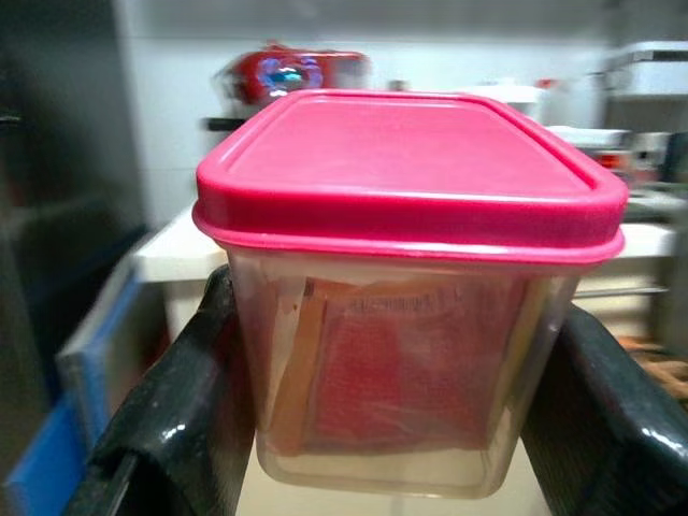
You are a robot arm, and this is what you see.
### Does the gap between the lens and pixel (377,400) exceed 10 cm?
Nope

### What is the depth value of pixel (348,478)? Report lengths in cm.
Close to 9.1 cm.

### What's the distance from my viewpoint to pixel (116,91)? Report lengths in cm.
The depth is 82.4 cm.

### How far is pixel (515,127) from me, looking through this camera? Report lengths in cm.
Somewhere near 9.1 cm.

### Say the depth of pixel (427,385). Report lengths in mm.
It's 74 mm away.

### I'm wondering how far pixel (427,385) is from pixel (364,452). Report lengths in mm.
It's about 23 mm.

